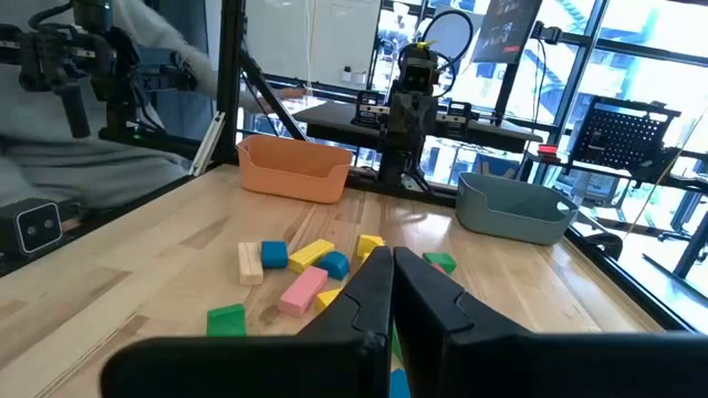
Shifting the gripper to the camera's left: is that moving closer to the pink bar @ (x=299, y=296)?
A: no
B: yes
B
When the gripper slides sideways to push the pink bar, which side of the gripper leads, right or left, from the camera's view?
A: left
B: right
A
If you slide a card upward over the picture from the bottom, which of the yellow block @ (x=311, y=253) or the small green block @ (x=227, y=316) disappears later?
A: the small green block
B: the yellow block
B
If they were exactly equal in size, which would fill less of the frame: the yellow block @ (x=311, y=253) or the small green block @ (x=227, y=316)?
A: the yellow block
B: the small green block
A
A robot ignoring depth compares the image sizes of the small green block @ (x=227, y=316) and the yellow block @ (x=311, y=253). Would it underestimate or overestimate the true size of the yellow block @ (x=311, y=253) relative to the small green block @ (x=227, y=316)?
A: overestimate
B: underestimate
B
